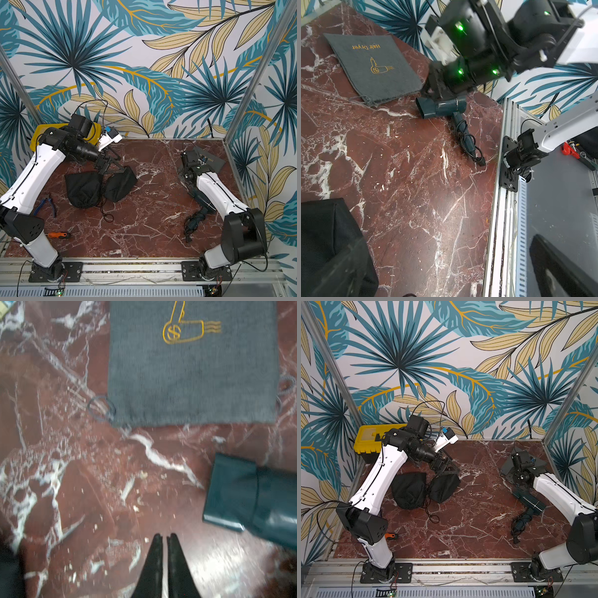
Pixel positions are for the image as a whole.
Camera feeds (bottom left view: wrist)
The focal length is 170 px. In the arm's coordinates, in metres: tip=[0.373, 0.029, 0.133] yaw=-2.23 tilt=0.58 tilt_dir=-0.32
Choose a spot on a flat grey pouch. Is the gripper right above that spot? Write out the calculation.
Flat grey pouch: at (192, 373)
Spot straight below the gripper: (184, 497)
Offset right in the picture ≈ 0.011 m
Offset up in the picture ≈ 0.145 m
Picture right, in the arm's axes = (cos(yaw), sin(yaw)) = (cos(-2.23), sin(-2.23)) = (-0.612, -0.790)
Picture up, in the arm's axes = (-sin(yaw), cos(yaw)) = (0.790, -0.612)
Move = offset right × picture right + offset up × picture up = 0.011 × (-0.612, -0.790) + 0.145 × (0.790, -0.612) = (0.108, -0.097) m
Goal = tip + move = (0.373, 0.029) + (0.108, -0.097) = (0.481, -0.068) m
Length of the move = √(0.108² + (-0.097)²) = 0.145 m
Lined up (within 0.02 m)? 0.145 ≥ 0.02, so no
